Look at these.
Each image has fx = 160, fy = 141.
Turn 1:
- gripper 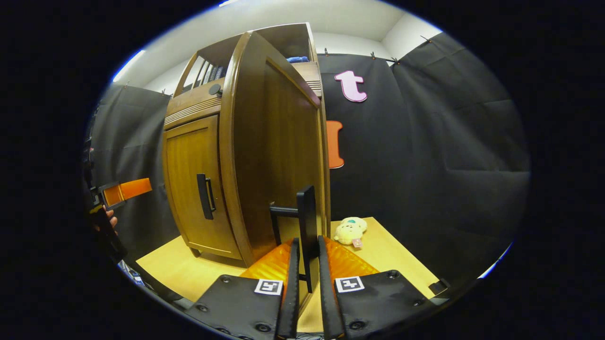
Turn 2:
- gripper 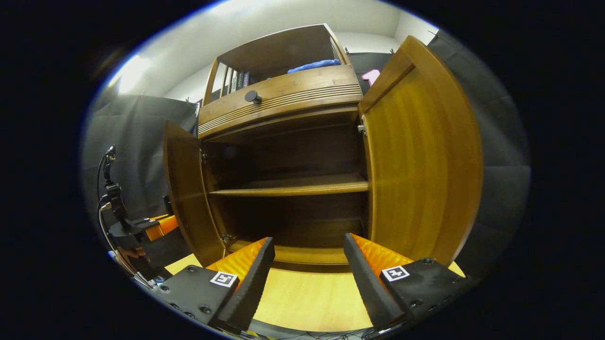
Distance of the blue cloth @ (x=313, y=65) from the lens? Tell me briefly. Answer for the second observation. About 12.3 inches.
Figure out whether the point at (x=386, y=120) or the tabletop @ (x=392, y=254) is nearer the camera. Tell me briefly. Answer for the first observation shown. The tabletop @ (x=392, y=254), it seems.
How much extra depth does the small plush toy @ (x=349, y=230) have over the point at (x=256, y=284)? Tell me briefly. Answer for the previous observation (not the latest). Roughly 20.3 inches.
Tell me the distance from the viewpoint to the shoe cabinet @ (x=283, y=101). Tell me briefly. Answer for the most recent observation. About 12.5 inches from the camera.
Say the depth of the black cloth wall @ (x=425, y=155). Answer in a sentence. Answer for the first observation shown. It's roughly 23.7 inches from the lens.
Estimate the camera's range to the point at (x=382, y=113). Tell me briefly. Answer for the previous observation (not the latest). Depth: 26.9 inches.
